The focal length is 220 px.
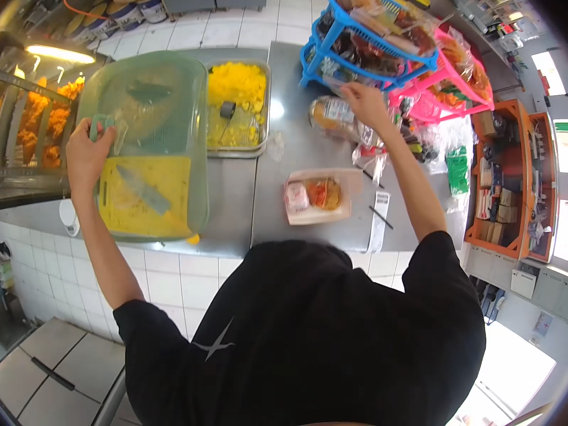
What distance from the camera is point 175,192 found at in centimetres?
59.0

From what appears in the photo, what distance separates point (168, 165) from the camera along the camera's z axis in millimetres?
582

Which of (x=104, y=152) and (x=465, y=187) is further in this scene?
(x=465, y=187)

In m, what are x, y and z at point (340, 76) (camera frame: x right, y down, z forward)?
(0.186, -0.436, 0.579)

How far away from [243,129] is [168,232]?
0.379 metres

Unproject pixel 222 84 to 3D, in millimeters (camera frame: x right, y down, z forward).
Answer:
(-171, -373, 533)

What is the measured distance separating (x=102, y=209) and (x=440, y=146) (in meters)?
1.289

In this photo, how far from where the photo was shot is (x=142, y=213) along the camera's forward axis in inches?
22.60

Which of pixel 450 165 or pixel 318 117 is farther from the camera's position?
pixel 450 165

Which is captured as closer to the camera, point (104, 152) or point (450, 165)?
point (104, 152)

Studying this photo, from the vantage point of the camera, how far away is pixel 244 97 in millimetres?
559

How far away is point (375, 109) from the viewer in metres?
0.398

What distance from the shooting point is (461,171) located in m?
0.722

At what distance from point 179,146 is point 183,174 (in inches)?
3.57

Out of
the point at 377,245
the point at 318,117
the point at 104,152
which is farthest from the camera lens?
the point at 377,245

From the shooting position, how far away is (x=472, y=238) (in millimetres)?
1786

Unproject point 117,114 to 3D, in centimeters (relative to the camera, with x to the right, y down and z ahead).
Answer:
(-52.0, -32.0, 48.3)

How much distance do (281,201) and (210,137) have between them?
11.04 inches

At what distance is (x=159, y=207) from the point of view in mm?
583

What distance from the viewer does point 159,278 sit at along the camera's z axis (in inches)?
55.92

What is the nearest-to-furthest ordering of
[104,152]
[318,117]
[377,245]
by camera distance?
[104,152]
[318,117]
[377,245]

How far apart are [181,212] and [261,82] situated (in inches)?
17.89

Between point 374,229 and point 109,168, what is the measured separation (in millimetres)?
928
